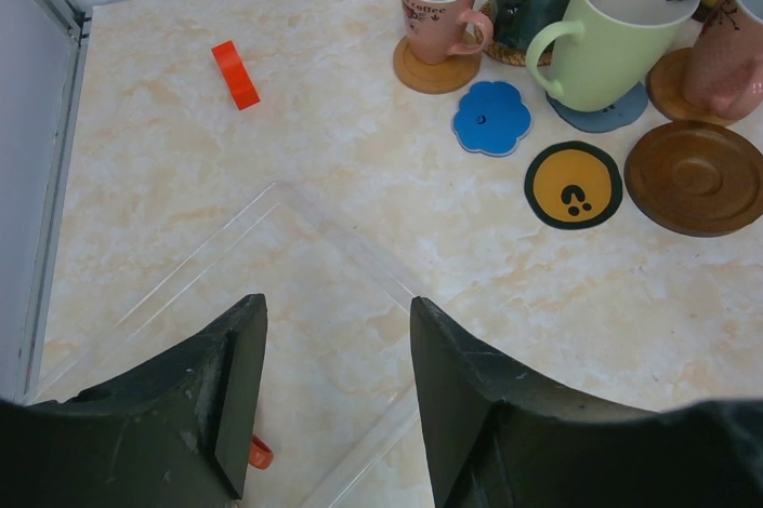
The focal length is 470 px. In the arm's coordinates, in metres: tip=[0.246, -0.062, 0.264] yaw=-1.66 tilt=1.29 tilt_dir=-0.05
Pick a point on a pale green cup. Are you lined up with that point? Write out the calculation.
Pale green cup: at (615, 32)
Where the gripper would land if it went straight down: (377, 397)
Gap right in the picture ~ 0.187 m
Gap up in the picture ~ 0.237 m
Picture right, in the arm's axes = (cos(yaw), sin(yaw)) = (cos(-1.66), sin(-1.66)) = (-0.089, -0.996)
Picture up, in the arm's axes = (-sin(yaw), cos(yaw)) = (0.996, -0.089)
Move = gap right * picture right + gap up * picture up = 0.187 * (-0.089, -0.996) + 0.237 * (0.996, -0.089) = (0.219, -0.207) m
New position = tip + move = (0.246, -0.062) + (0.219, -0.207) = (0.465, -0.269) m
Distance to move = sqrt(0.219**2 + (-0.207)**2) = 0.301 m
Lined up (within 0.02 m)? 0.301 >= 0.02, so no
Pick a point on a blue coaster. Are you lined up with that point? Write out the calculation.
Blue coaster: at (490, 123)
Where the gripper would land if it went straight down: (377, 397)
Gap right in the picture ~ 0.119 m
Gap up in the picture ~ 0.252 m
Picture right, in the arm's axes = (cos(yaw), sin(yaw)) = (cos(-1.66), sin(-1.66)) = (-0.089, -0.996)
Picture up, in the arm's axes = (-sin(yaw), cos(yaw)) = (0.996, -0.089)
Move = gap right * picture right + gap up * picture up = 0.119 * (-0.089, -0.996) + 0.252 * (0.996, -0.089) = (0.240, -0.141) m
New position = tip + move = (0.246, -0.062) + (0.240, -0.141) = (0.486, -0.203) m
Distance to move = sqrt(0.240**2 + (-0.141)**2) = 0.278 m
Lined up (within 0.02 m)? 0.278 >= 0.02, so no
